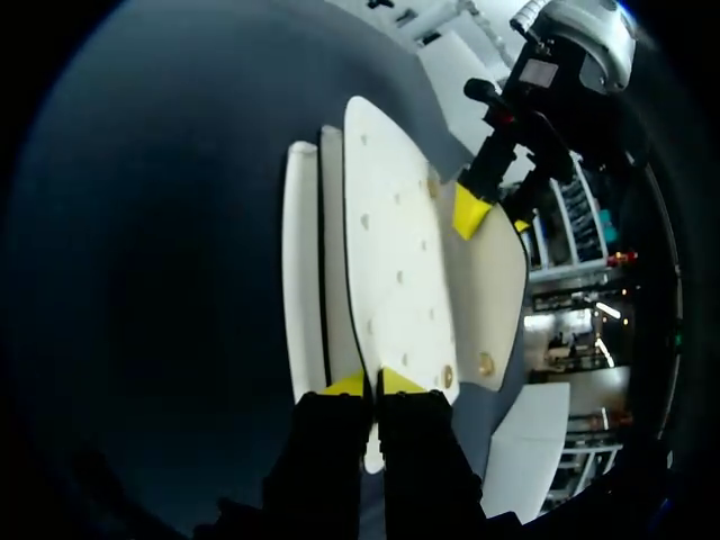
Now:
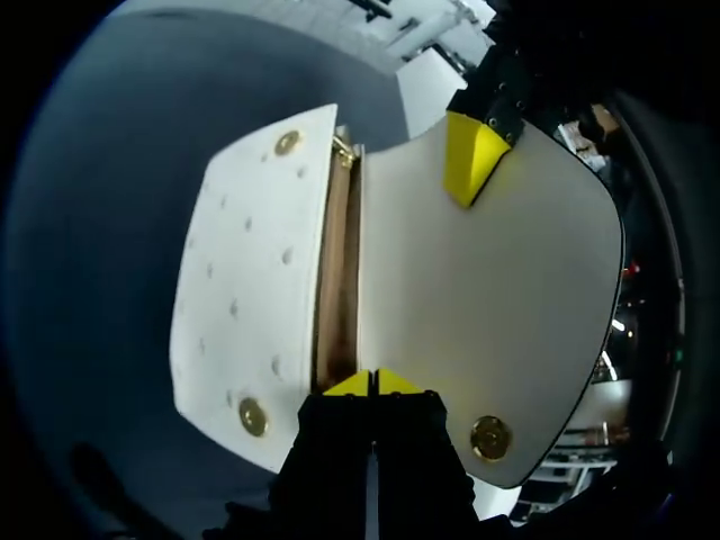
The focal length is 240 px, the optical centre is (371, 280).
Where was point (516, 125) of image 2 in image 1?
moved
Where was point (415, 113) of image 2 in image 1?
[446, 89]
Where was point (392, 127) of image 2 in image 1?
[427, 99]
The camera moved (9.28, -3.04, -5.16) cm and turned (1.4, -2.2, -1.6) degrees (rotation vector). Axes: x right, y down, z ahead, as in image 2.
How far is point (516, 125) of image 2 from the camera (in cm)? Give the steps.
In image 1: it moved, so can't triangulate
Depth by eye ≈ 7.2 cm
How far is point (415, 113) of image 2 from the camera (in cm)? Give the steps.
In image 1: (446, 89)
Lens distortion: too large to triangulate
Depth by eye ≈ 44.4 cm
